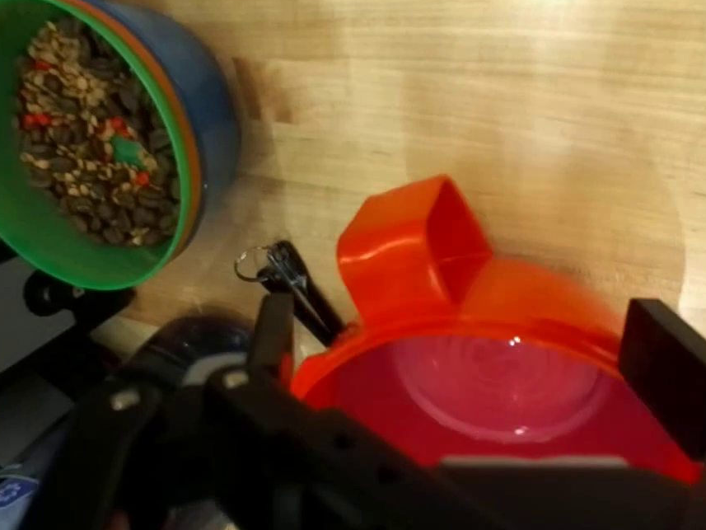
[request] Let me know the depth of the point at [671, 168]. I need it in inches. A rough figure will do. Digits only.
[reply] 8
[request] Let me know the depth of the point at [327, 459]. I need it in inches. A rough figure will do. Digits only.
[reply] 3
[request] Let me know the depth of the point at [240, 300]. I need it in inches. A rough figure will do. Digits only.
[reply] 13
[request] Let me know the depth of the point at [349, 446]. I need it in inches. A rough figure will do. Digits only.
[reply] 4
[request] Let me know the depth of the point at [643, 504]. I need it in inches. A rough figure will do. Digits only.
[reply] 3
